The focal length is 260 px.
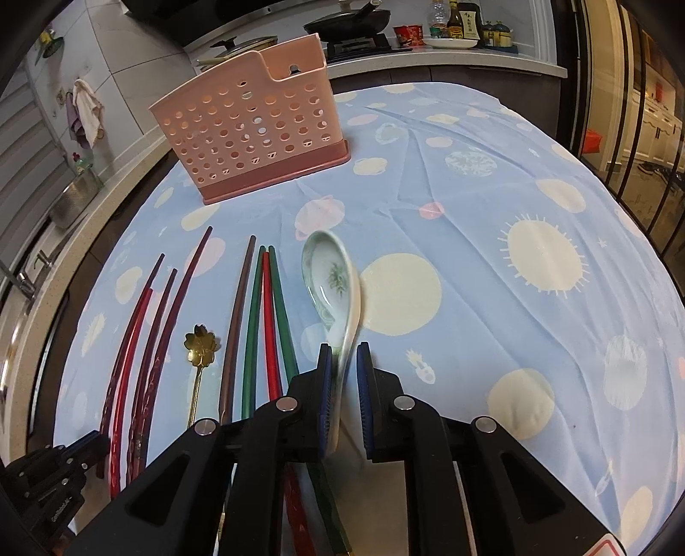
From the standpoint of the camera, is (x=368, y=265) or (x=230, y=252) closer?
(x=368, y=265)

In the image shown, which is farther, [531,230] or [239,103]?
[239,103]

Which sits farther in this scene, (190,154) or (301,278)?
(190,154)

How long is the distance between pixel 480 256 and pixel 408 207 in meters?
0.067

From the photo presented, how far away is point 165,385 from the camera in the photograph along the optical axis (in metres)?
0.146

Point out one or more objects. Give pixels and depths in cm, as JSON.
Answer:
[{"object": "white spoon", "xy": [332, 278], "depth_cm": 16.3}, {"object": "pink holder", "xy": [252, 123], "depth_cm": 20.8}]

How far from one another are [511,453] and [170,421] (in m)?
0.182

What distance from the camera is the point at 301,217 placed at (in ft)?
0.692

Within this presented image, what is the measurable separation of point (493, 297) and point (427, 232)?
6.4 centimetres

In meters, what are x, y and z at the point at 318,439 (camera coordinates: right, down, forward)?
(-0.007, 0.043, 0.066)

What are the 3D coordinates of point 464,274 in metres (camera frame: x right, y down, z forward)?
(0.071, -0.008, 0.146)

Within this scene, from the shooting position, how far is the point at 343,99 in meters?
0.410

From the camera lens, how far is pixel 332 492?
9.4 cm

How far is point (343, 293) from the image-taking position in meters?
0.155

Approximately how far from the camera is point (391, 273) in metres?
0.158

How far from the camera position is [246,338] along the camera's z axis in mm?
154

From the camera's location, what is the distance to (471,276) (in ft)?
0.471

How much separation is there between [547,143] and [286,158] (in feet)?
1.040
